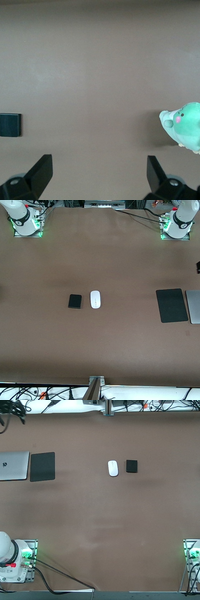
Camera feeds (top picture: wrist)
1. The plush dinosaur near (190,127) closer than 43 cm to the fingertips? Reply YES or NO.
YES.
